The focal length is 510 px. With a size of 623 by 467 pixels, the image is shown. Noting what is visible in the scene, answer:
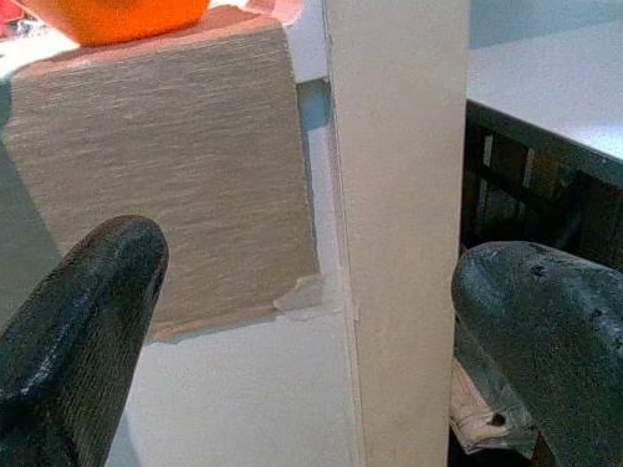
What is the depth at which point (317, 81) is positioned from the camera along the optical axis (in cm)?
32.3

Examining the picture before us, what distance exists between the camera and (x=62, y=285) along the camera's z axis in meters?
0.070

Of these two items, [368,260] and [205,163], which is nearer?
[205,163]

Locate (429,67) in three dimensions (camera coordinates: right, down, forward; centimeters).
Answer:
(7.8, -11.1, 33.8)

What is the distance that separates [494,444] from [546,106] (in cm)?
57.2

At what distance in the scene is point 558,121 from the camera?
349 millimetres

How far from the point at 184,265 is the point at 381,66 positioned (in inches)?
7.54

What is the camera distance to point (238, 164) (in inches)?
12.92

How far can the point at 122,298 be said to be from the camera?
0.077m

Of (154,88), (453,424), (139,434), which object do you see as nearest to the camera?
(154,88)

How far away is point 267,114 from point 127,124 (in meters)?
0.086

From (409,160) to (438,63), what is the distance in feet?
0.227

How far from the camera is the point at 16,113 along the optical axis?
270 mm

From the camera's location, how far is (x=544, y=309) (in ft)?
0.258

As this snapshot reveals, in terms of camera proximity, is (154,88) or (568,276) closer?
(568,276)

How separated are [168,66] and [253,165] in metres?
0.083

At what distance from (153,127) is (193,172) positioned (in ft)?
0.127

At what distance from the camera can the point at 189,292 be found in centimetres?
37.1

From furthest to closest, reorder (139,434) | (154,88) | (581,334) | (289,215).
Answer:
(139,434)
(289,215)
(154,88)
(581,334)

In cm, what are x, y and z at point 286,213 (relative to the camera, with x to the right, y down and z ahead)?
(-1.8, -1.5, 36.2)

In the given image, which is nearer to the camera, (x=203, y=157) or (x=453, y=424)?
(x=203, y=157)

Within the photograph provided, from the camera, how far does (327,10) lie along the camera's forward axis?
0.300 m

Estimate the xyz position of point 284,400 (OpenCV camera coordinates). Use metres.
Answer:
(-0.026, 0.153, 0.465)
